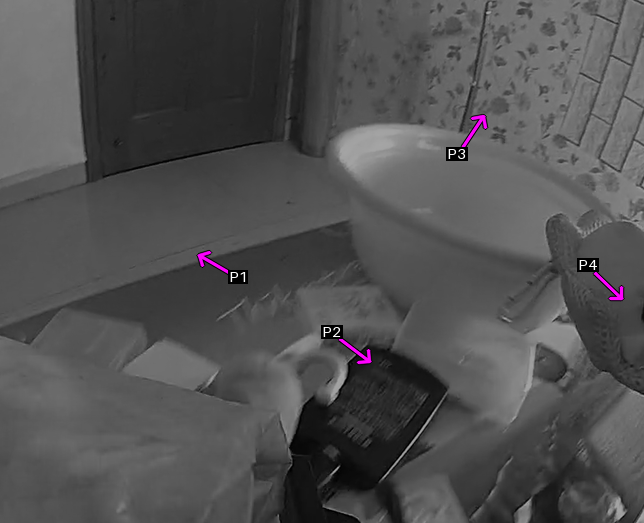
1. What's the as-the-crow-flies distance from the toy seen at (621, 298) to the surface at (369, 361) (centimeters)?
15 cm
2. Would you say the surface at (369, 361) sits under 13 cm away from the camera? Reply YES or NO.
NO
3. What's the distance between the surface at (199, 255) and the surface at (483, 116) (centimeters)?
102 cm
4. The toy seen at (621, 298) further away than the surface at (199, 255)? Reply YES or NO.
NO
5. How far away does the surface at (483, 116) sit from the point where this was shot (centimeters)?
160 cm
